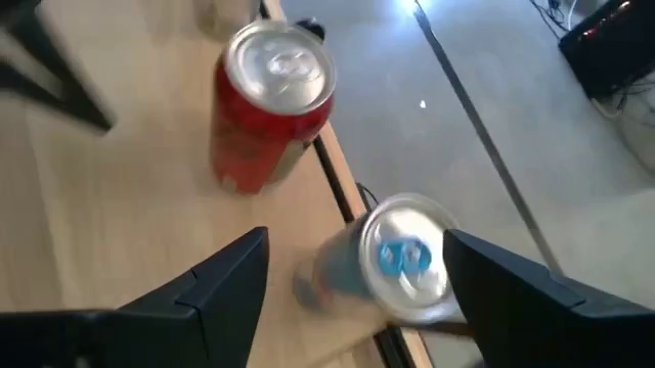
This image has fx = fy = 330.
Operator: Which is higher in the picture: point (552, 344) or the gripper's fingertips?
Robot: the gripper's fingertips
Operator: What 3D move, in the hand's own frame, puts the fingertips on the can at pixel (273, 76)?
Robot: left by 40 millimetres / up by 49 millimetres / forward by 74 millimetres
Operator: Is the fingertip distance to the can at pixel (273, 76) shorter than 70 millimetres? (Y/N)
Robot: N
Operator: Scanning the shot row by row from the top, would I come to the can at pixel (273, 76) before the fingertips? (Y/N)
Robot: Y
